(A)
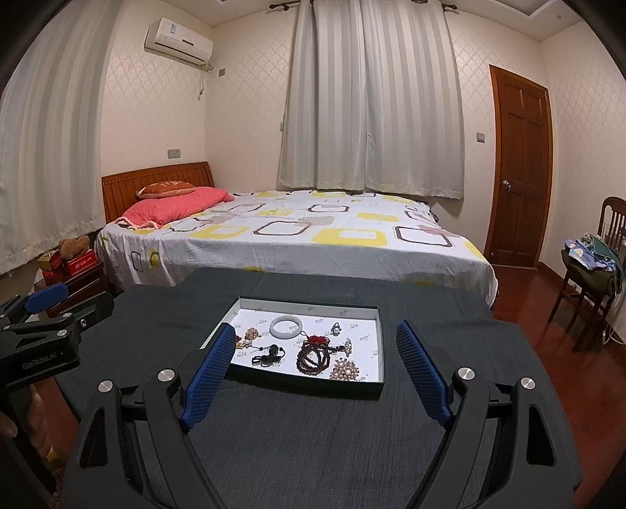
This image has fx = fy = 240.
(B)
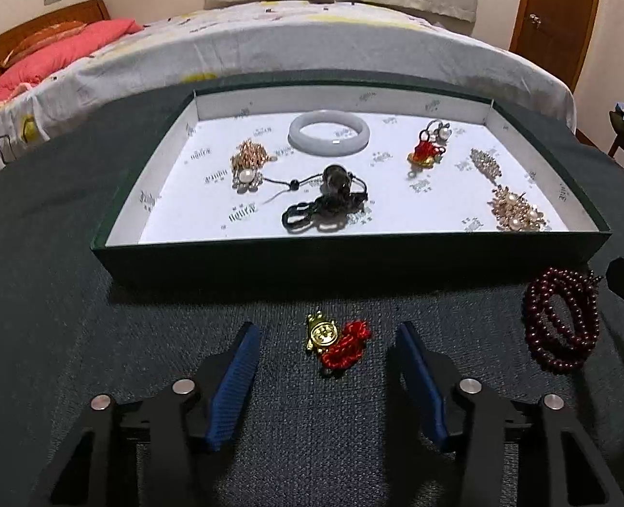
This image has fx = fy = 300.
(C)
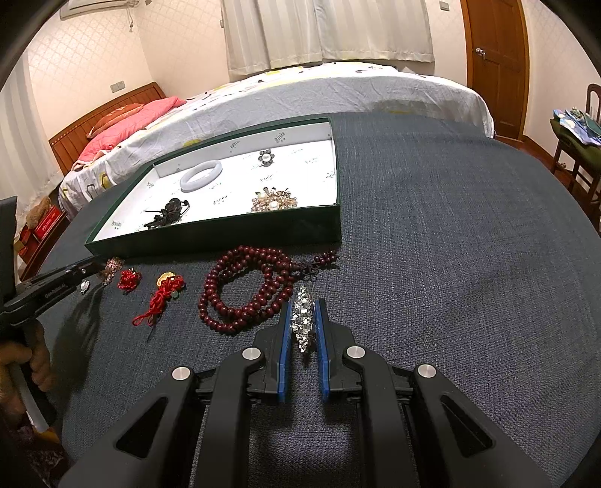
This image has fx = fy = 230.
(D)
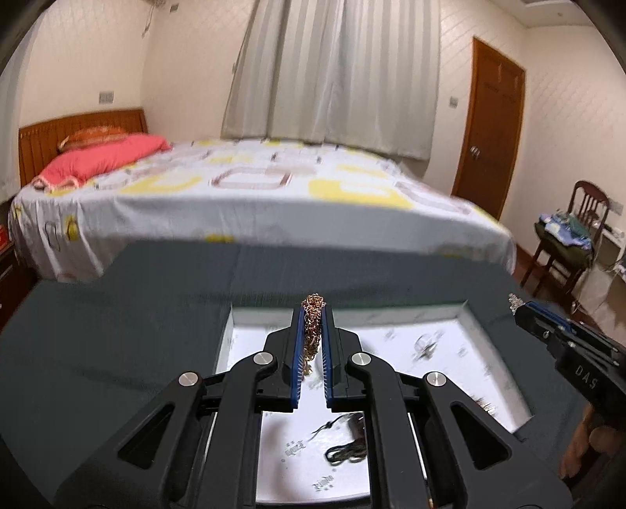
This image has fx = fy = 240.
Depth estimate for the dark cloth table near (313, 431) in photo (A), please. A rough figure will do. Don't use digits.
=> one foot
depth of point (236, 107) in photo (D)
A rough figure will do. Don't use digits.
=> five feet
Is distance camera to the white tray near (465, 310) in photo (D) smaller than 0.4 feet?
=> no
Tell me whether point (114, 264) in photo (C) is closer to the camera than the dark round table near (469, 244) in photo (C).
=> no
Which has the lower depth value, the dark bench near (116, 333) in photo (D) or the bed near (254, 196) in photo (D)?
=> the dark bench
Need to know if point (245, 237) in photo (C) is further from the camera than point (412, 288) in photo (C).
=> yes
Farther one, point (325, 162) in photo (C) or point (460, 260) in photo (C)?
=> point (325, 162) in photo (C)
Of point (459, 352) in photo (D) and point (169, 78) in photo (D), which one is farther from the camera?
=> point (169, 78) in photo (D)
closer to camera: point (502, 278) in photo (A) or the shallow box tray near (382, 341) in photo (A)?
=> the shallow box tray near (382, 341) in photo (A)
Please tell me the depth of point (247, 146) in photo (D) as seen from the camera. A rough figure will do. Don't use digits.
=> four feet
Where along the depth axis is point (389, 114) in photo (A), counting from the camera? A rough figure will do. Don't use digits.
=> five feet
